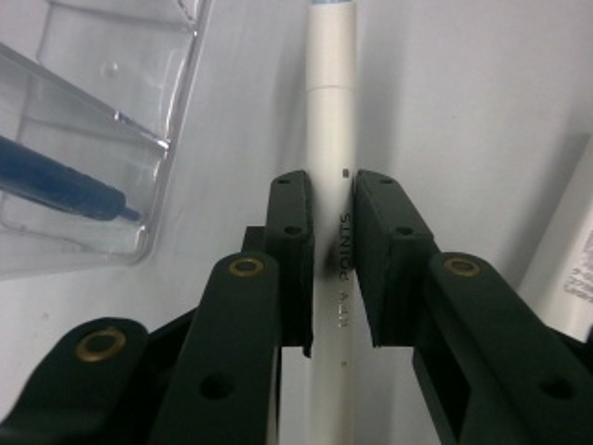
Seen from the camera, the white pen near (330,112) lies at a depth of 0.099 m.
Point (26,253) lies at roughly 0.146 m from the camera.
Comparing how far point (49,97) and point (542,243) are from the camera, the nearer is point (542,243).
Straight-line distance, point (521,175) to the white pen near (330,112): 0.070 m.
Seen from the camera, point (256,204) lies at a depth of 0.137 m.
